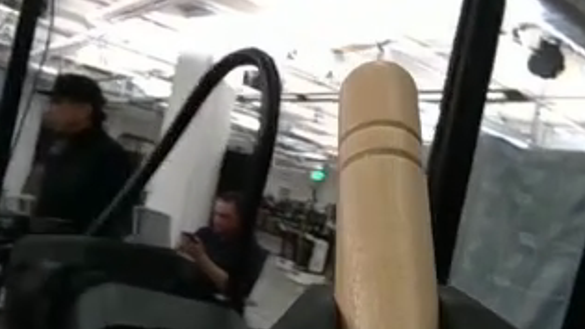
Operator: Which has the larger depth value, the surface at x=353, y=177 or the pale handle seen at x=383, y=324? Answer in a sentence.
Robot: The surface at x=353, y=177 is further.
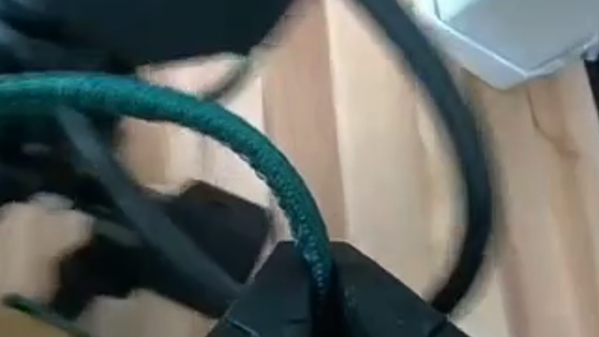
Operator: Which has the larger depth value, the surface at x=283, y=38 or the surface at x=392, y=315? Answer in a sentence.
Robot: The surface at x=283, y=38 is further.
